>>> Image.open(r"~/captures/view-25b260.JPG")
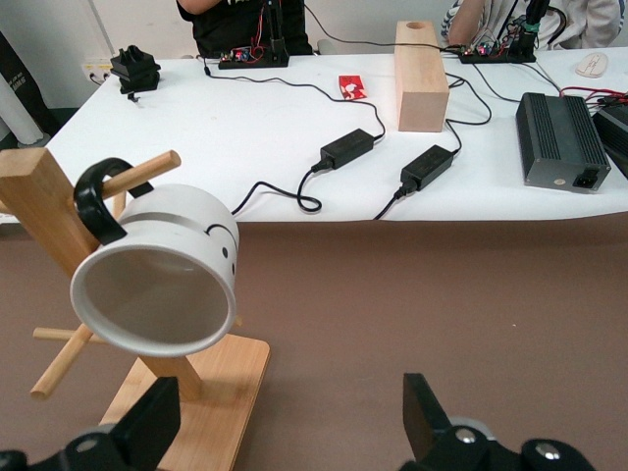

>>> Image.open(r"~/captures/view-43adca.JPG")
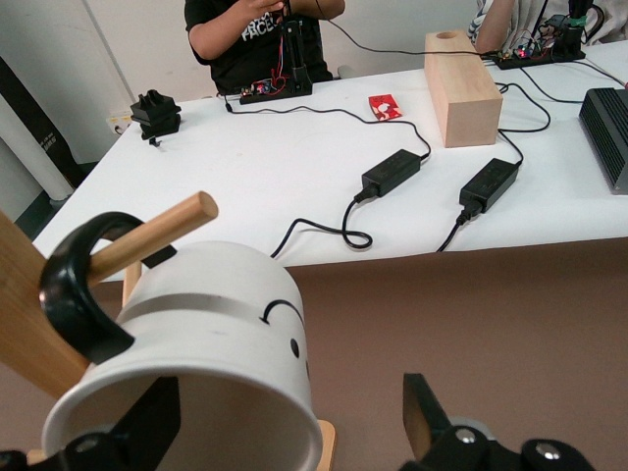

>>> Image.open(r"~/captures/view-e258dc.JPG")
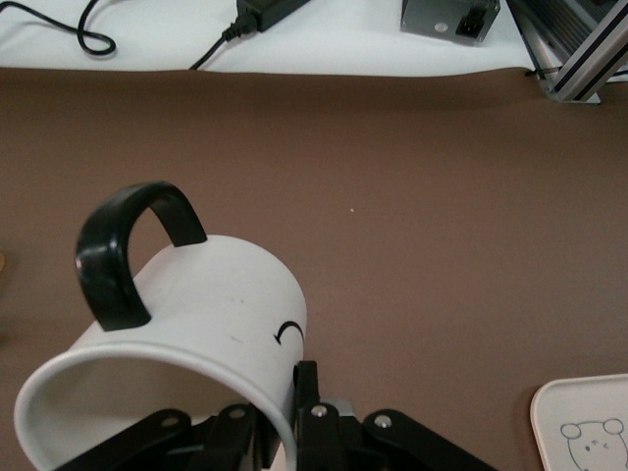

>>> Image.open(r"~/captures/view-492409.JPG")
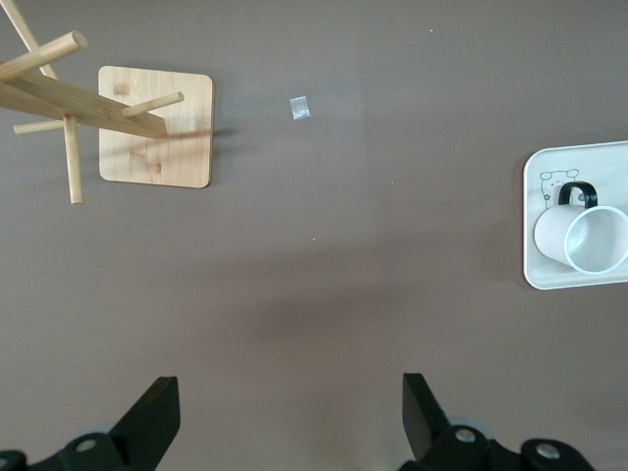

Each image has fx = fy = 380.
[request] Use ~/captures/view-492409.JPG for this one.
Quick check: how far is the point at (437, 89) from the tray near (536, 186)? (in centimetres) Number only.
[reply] 21.3
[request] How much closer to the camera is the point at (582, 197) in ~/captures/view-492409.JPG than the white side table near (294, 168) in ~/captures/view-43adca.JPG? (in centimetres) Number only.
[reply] 17.1
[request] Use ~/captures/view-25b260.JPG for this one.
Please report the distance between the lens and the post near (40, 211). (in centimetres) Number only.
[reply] 21.5
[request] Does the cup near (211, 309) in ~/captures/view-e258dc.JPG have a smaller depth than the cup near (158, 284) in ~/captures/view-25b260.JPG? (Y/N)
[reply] Y
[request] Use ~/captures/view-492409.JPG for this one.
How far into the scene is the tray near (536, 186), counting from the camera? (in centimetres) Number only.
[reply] 57.7
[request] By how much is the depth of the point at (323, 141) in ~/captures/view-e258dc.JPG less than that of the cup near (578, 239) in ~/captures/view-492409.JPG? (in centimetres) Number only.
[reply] 16.6
